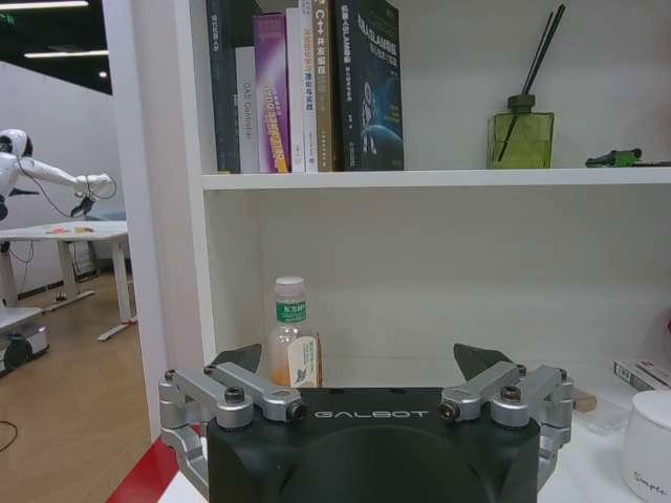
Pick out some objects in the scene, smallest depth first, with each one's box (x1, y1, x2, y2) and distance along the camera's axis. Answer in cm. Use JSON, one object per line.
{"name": "white table", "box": [158, 363, 641, 503], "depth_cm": 47.5}
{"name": "book", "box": [312, 0, 340, 172], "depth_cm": 52.0}
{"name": "book", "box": [286, 7, 306, 173], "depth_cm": 52.2}
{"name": "book", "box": [254, 14, 290, 173], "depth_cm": 52.7}
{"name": "book", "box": [300, 0, 318, 173], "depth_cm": 52.9}
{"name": "book", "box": [205, 0, 261, 173], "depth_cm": 53.4}
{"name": "book", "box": [235, 47, 259, 174], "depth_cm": 54.8}
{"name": "clear plastic bottle", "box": [267, 277, 321, 388], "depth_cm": 54.9}
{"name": "book", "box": [336, 0, 404, 171], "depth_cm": 56.1}
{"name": "green glass diffuser bottle", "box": [489, 94, 555, 169], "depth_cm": 64.8}
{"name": "book", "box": [613, 360, 671, 391], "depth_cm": 65.2}
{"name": "white table", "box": [0, 221, 136, 341], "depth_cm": 301.9}

